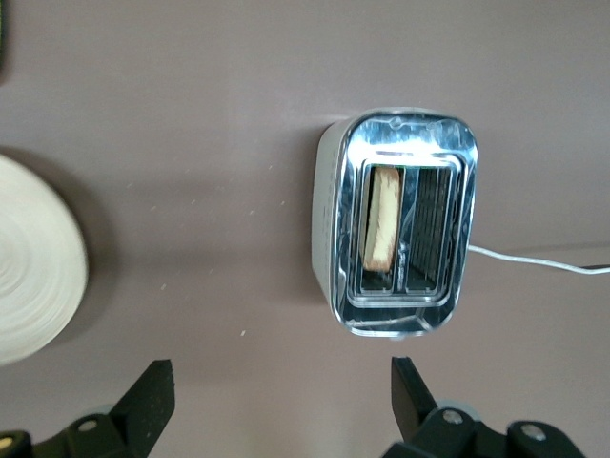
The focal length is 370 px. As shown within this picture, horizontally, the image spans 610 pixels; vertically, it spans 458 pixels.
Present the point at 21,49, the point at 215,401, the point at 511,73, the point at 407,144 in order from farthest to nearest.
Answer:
the point at 215,401, the point at 511,73, the point at 21,49, the point at 407,144

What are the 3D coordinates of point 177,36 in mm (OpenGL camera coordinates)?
(-173, 259, -490)

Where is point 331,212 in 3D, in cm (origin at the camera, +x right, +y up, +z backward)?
(2.6, 2.0, -40.2)

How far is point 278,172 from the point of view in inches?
21.43

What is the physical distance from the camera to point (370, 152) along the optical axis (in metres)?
0.373

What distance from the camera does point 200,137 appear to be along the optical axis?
521mm

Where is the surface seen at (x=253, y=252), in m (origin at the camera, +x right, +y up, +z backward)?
(-0.083, -0.033, -0.566)

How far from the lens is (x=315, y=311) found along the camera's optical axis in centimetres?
59.9

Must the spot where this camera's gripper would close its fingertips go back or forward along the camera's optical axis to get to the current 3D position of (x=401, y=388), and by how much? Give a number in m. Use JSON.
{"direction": "back", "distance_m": 0.032}

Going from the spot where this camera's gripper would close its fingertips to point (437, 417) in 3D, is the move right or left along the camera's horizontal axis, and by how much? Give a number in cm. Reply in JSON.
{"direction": "right", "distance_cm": 4.8}

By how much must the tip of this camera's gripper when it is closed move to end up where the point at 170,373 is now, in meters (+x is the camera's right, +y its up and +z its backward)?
(-0.045, 0.002, 0.015)

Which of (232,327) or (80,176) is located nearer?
(80,176)

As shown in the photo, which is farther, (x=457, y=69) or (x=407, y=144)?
(x=457, y=69)

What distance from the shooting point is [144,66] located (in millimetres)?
492

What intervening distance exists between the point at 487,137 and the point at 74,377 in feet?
2.458

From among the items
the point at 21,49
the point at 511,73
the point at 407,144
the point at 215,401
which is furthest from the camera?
the point at 215,401

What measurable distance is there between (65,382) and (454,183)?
640mm

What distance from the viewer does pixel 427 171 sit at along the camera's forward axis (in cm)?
40.7

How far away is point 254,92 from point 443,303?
37.3 cm

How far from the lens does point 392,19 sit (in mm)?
516

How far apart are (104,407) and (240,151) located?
0.467 m

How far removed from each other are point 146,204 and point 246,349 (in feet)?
0.904

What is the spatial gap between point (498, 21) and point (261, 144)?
0.391 meters

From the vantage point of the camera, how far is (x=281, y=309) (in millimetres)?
592

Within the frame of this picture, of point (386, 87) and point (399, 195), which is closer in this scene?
point (399, 195)

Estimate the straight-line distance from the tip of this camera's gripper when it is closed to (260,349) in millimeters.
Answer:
464

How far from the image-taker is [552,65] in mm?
557
